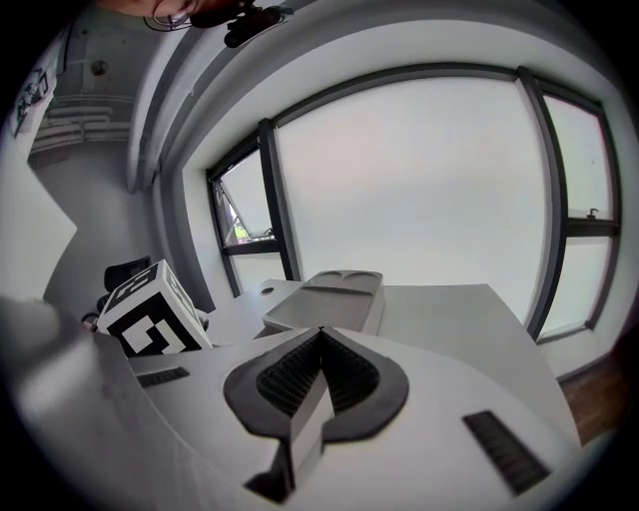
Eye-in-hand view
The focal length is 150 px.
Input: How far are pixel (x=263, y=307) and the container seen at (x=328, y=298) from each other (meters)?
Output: Roughly 0.278 meters in a straight line.
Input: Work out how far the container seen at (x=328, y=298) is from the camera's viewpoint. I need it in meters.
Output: It's 0.313 meters away.
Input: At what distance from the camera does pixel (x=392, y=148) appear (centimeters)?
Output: The camera is 61.5 centimeters from pixel (x=392, y=148).
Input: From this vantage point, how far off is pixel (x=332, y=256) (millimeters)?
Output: It's roughly 939 millimeters from the lens.
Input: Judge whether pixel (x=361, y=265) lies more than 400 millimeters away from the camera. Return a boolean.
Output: true
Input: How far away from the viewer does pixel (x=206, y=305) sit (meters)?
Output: Looks like 1.458 meters.
